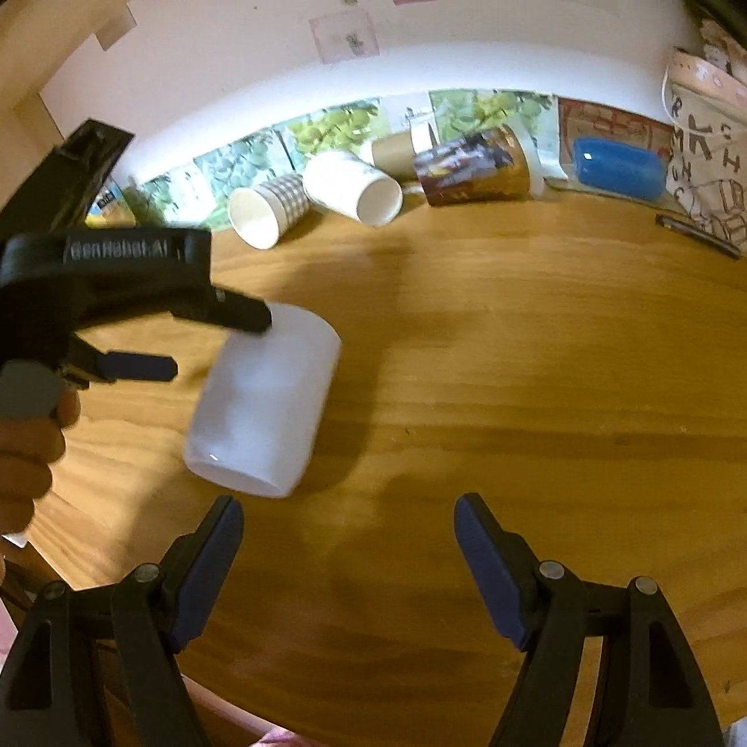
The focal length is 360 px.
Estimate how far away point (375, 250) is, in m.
0.282
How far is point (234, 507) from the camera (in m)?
0.101
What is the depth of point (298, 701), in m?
0.119
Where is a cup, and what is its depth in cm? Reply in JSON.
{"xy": [262, 403], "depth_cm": 15.2}
